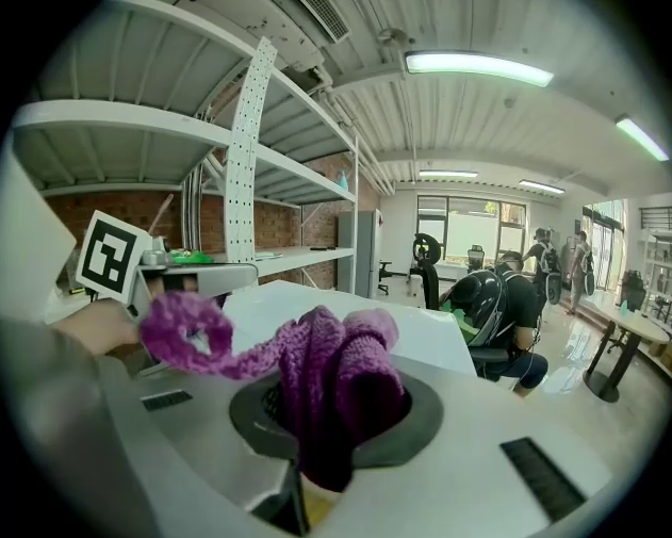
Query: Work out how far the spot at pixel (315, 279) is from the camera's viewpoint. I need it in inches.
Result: 83.9 in
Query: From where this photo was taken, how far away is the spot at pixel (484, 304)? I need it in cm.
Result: 57.5 cm
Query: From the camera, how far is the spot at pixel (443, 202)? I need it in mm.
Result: 3954 mm
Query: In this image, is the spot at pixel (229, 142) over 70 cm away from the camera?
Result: no
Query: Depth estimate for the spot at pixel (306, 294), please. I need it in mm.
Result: 358 mm
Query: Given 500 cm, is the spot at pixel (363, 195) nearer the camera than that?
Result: yes
